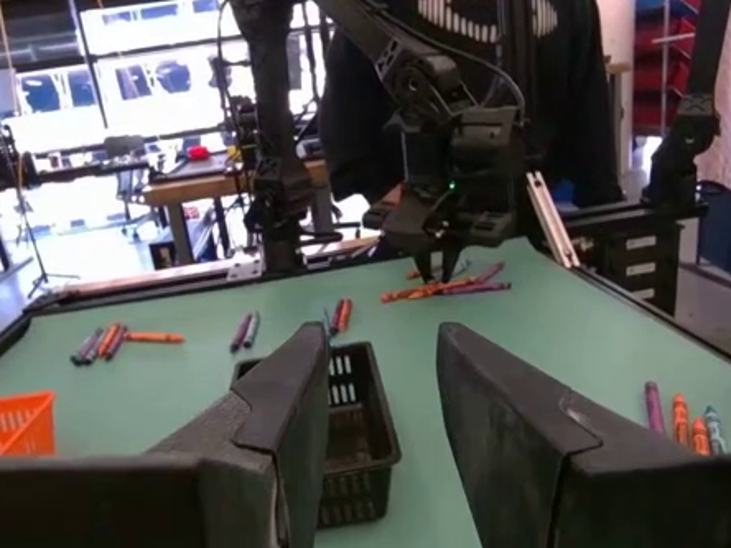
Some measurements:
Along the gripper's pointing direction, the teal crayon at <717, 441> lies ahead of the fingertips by 206 millimetres.
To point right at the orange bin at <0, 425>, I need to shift 281 millimetres left and 221 millimetres down.
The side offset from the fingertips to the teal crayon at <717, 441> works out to 257 millimetres right.
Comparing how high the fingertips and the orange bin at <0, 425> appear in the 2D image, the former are higher.
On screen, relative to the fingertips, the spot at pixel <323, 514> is lower.
